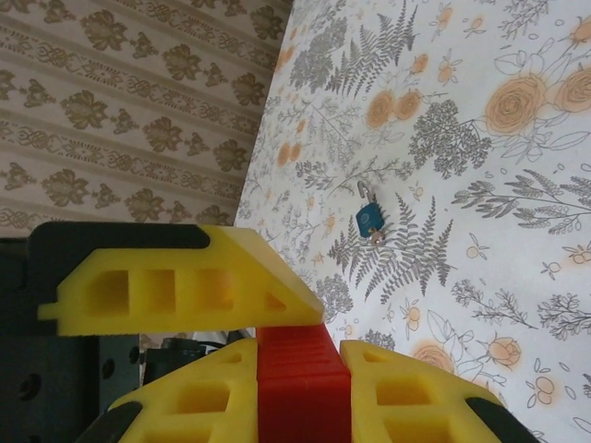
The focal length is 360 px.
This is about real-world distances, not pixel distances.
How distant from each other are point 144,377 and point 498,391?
345mm

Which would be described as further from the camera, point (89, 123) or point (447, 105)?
point (89, 123)

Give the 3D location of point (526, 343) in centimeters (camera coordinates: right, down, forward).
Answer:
(13.1, 7.0, 20.5)

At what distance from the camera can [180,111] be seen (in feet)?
2.28

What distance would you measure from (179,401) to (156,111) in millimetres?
697

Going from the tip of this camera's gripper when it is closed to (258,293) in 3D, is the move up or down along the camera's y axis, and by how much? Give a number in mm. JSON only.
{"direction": "up", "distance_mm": 18}

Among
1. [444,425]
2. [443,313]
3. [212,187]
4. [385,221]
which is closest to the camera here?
[444,425]

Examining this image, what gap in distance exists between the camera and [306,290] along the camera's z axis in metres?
0.10

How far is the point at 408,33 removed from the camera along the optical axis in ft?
1.17

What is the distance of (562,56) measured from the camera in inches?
8.73

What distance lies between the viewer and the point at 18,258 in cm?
8.2

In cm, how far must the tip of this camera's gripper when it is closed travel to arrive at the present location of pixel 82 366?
7.3

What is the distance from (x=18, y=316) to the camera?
7.9 centimetres

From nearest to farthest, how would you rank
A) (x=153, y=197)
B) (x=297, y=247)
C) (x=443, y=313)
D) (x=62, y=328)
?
(x=62, y=328) < (x=443, y=313) < (x=297, y=247) < (x=153, y=197)

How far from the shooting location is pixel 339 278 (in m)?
0.37

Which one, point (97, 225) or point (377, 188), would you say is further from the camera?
point (377, 188)

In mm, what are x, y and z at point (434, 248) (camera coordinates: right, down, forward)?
(105, 21, 276)

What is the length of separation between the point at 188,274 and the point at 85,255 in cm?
2.4

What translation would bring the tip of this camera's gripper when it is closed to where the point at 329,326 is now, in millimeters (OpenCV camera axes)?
(31, 72, 277)

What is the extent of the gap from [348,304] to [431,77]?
0.728ft

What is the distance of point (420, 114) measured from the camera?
319 mm

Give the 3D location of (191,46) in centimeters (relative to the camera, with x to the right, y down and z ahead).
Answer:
(-20.4, -33.4, 68.4)

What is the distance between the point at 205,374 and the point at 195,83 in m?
0.72

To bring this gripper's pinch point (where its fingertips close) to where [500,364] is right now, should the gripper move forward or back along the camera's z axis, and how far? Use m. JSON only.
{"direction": "forward", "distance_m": 0.122}

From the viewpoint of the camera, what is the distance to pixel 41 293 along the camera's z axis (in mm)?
80

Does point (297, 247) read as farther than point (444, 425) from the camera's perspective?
Yes

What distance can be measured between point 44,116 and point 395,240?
61.8 cm
